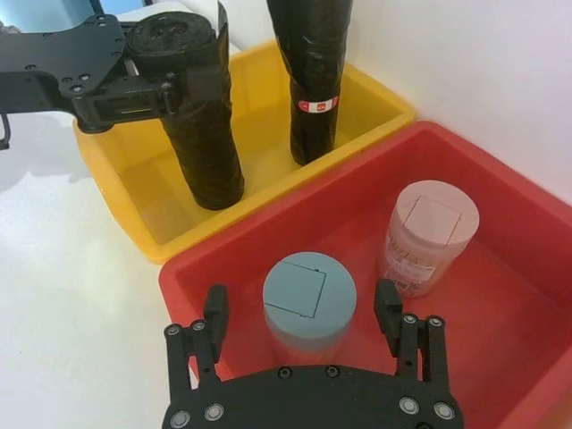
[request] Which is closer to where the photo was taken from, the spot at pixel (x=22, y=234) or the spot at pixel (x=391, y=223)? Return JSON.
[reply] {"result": "spot at pixel (x=391, y=223)"}
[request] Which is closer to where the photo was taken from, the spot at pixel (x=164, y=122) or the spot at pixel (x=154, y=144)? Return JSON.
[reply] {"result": "spot at pixel (x=164, y=122)"}
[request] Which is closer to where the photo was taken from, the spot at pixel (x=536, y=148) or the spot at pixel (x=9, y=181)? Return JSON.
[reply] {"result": "spot at pixel (x=536, y=148)"}
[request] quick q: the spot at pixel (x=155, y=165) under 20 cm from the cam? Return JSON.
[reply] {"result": false}
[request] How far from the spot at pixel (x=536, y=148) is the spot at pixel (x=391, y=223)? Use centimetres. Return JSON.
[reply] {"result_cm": 11.2}
